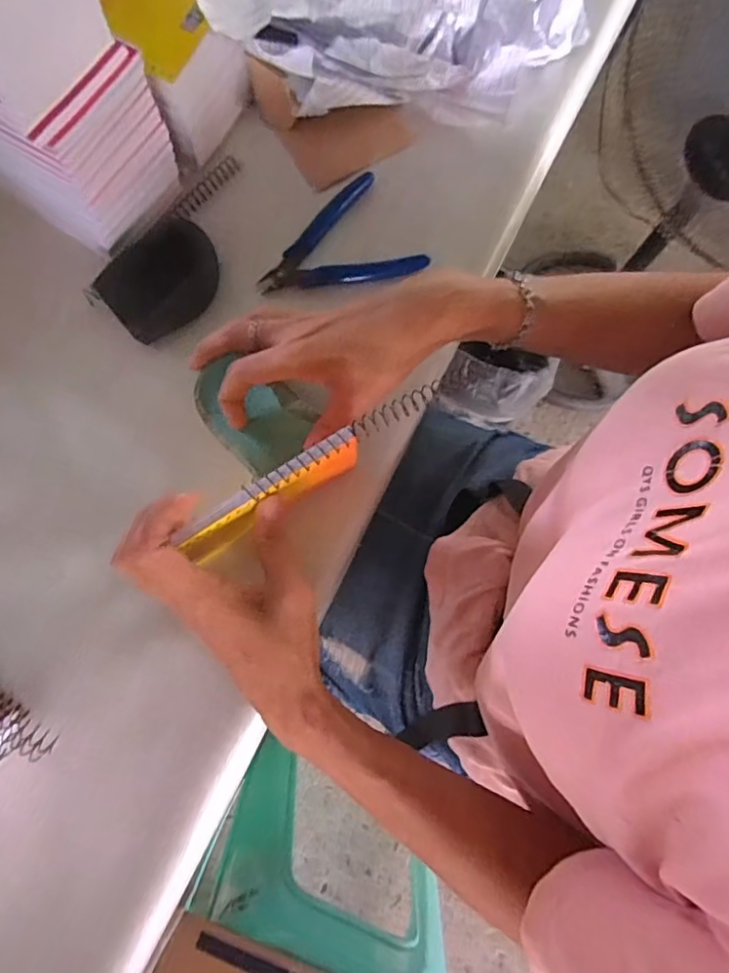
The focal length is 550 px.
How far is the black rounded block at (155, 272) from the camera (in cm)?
39.3
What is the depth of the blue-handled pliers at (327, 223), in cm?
41.7
